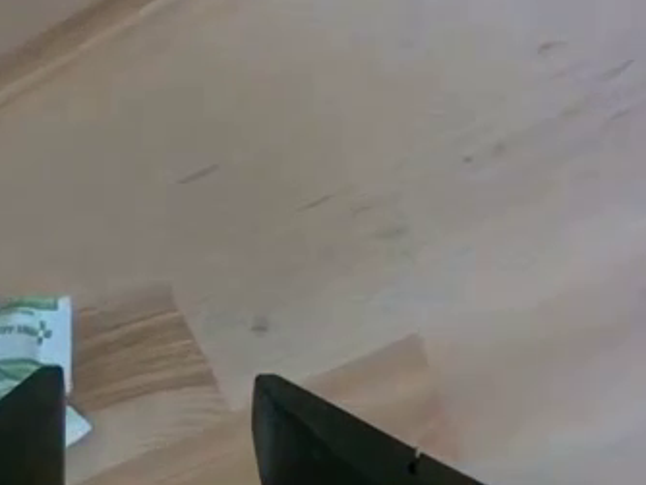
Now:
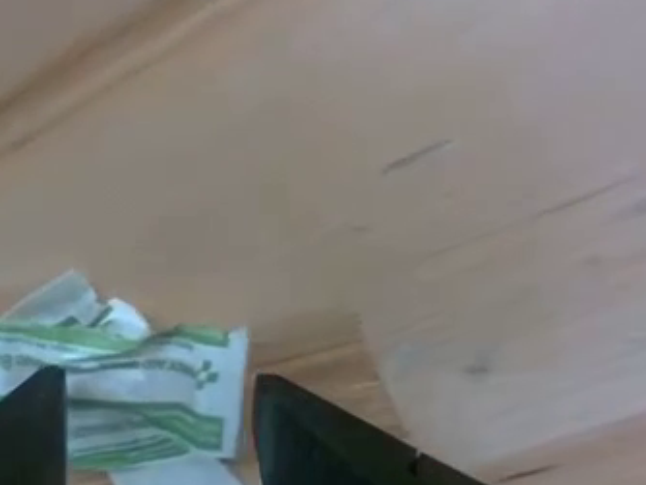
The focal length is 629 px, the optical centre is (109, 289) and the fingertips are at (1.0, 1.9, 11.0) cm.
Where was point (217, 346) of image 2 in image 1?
[50, 310]
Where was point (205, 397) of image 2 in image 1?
[44, 349]
